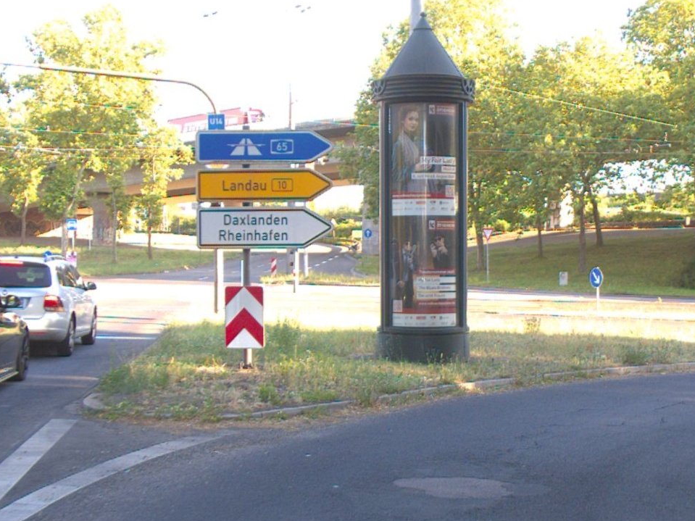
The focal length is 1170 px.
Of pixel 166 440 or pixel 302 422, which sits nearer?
pixel 166 440

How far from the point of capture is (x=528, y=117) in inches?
2553

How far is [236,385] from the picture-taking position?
44.6ft

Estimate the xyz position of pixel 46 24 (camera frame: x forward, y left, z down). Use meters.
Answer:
(73.86, 18.92, -14.12)

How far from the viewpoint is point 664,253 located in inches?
2942

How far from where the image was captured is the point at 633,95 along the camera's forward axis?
6237 centimetres

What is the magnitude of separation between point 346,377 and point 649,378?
22.5 ft

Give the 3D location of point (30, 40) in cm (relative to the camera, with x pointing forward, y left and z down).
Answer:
(7836, 2113, -1396)

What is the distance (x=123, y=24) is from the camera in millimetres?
78883

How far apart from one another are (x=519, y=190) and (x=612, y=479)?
54.5 metres

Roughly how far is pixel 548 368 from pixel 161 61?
65030 mm

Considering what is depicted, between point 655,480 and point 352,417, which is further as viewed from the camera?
point 352,417

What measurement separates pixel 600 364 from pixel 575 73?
47205 mm

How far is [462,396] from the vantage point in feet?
50.1

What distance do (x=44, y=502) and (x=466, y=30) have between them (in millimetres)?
65232

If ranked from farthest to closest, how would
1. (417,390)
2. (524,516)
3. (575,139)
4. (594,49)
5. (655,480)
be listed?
(594,49), (575,139), (417,390), (655,480), (524,516)

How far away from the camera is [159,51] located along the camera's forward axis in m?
77.6

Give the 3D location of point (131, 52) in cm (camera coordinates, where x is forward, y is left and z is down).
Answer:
(7719, 1416, -1300)

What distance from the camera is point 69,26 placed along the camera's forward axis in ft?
263

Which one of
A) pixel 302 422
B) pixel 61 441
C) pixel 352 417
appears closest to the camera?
pixel 61 441

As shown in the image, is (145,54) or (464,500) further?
(145,54)

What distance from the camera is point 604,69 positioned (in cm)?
6403

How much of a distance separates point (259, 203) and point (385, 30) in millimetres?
56121
